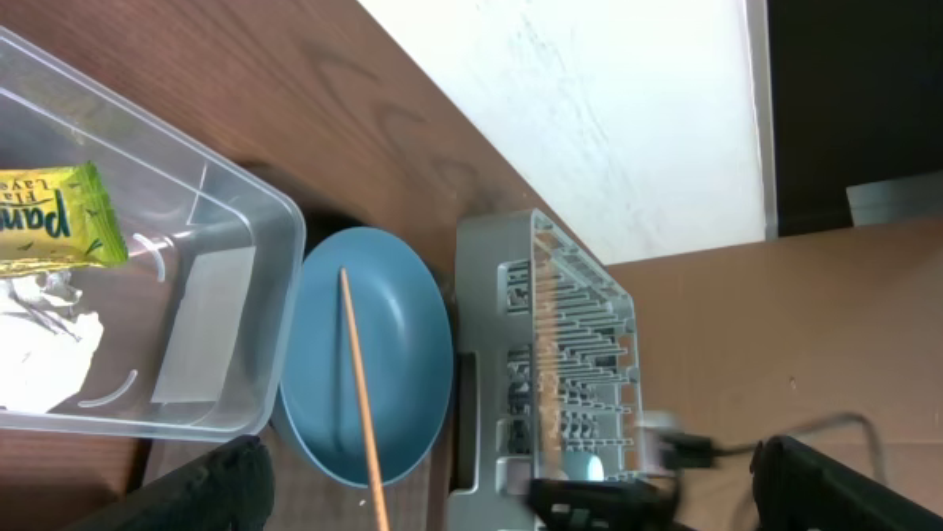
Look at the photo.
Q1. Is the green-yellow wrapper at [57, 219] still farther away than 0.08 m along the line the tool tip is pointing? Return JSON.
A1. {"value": true}

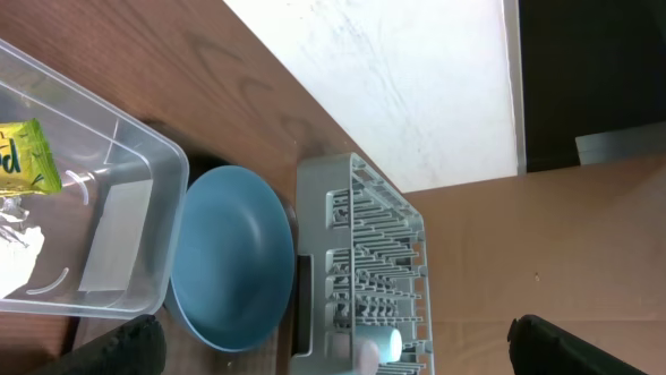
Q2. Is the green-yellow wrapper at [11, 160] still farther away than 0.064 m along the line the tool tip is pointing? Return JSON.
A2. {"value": true}

